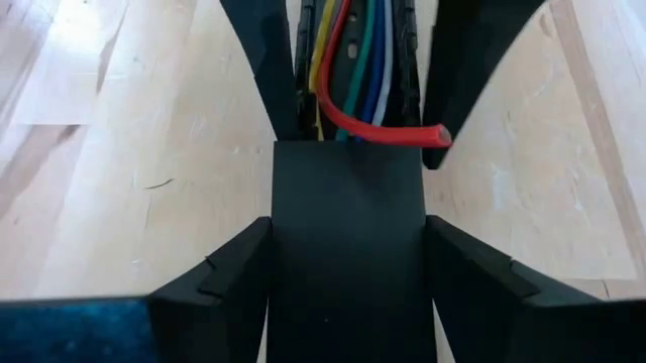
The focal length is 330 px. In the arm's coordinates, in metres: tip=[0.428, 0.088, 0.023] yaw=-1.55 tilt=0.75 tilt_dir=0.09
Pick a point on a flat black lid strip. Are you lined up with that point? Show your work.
Flat black lid strip: at (348, 242)
Going straight down, the gripper lands at: (351, 235)
Offset right in the picture ≈ -0.002 m
Offset up in the picture ≈ -0.005 m
Picture right, in the arm's axes = (cos(yaw), sin(yaw)) = (cos(-1.55), sin(-1.55)) = (0.021, -1.000)
Picture up, in the arm's axes = (-sin(yaw), cos(yaw)) = (1.000, 0.021)
Move = offset right × picture right + offset up × picture up = -0.002 × (0.021, -1.000) + (-0.005) × (1.000, 0.021) = (-0.005, 0.002) m
Target = tip + move = (0.428, 0.088) + (-0.005, 0.002) = (0.423, 0.090) m
Length of the move = √((-0.005)² + 0.002²) = 0.005 m
Lined up (within 0.02 m)? 0.005 < 0.02, so yes
